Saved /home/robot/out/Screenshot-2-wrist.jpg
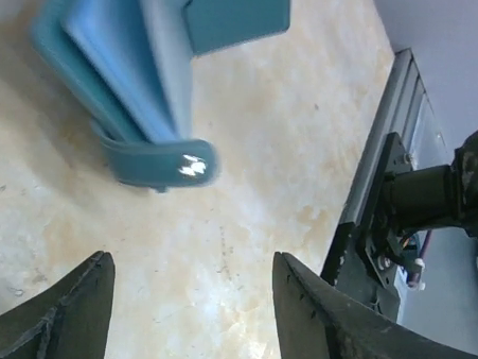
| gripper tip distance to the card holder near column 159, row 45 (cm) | 10.6 |
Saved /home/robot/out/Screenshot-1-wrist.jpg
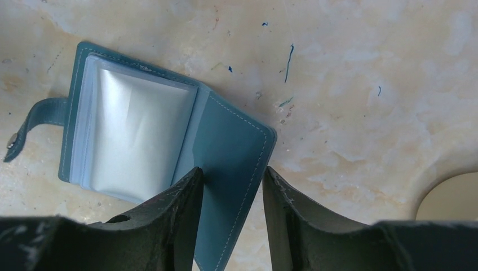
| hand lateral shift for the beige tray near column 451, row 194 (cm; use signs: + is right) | 15.6 |
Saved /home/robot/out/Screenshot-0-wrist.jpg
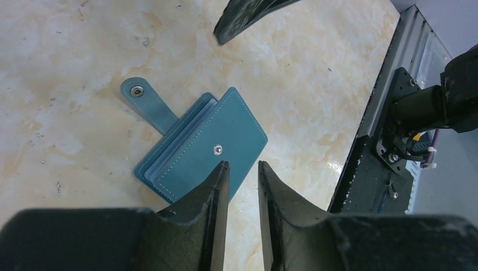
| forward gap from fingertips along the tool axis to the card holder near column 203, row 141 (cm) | 3.7 |
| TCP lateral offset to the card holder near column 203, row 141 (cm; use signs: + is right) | -3.0 |
